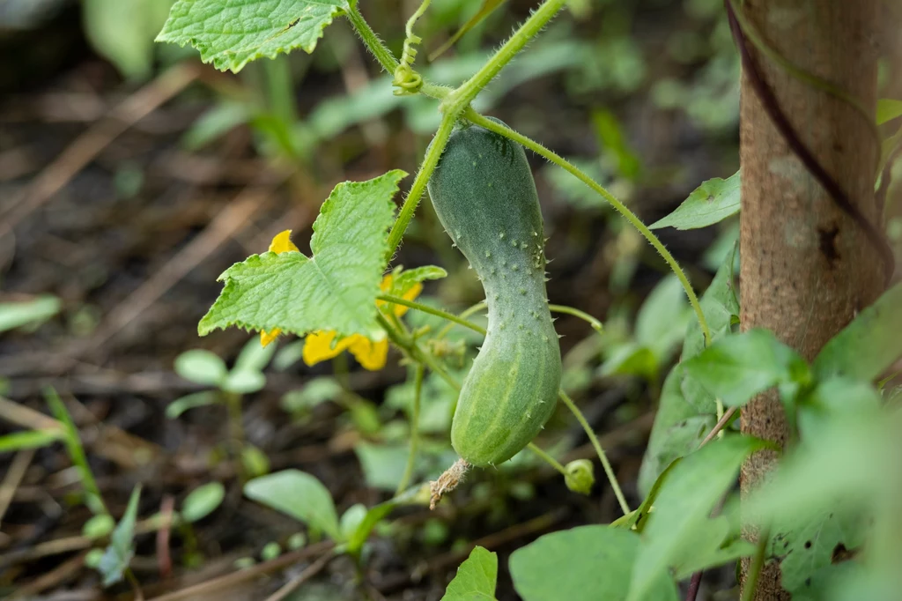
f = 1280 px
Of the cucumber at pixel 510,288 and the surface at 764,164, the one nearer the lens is the surface at 764,164.
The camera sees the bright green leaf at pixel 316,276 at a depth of 407 millimeters.
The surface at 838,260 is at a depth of 392 millimeters.
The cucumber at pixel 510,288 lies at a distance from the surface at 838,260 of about 116 millimeters.
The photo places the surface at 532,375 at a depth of 439 millimeters.
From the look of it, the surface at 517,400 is 436 millimeters from the camera.
